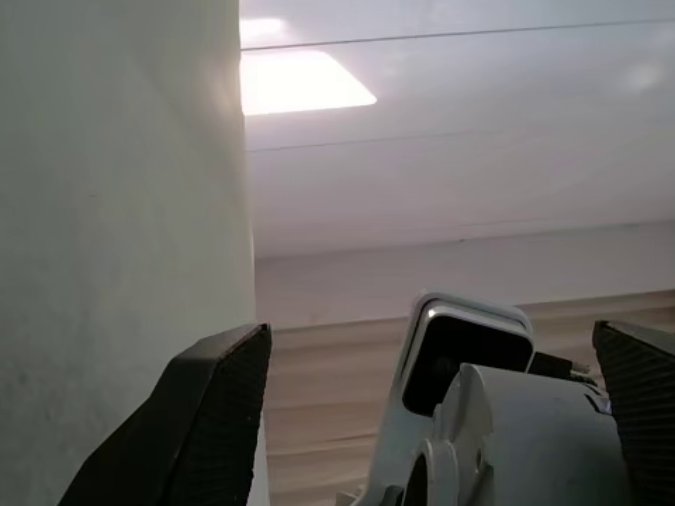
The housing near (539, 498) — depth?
8.7 cm
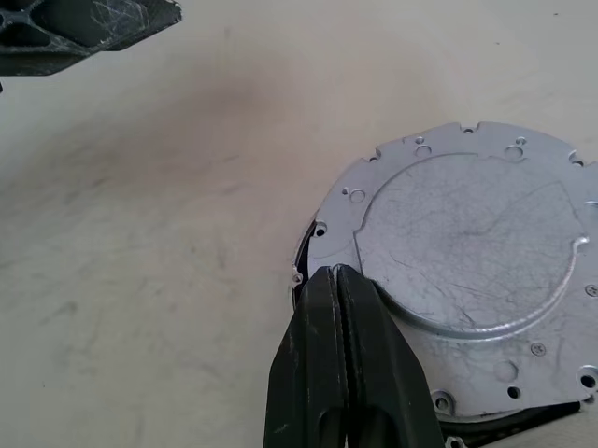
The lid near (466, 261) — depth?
9.4 cm
